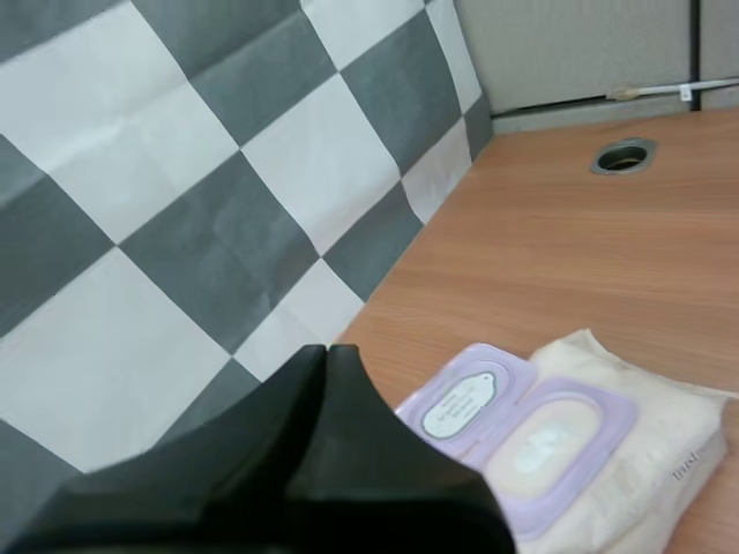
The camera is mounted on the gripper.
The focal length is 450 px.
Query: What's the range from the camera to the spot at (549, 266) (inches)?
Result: Approximately 18.9 in
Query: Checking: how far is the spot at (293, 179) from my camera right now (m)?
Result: Approximately 0.512 m
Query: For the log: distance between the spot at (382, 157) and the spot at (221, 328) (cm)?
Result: Approximately 29.1 cm
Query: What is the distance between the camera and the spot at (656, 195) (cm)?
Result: Approximately 49.1 cm
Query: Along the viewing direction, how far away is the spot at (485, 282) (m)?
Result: Approximately 0.505 m
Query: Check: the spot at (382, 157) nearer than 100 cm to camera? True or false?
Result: True
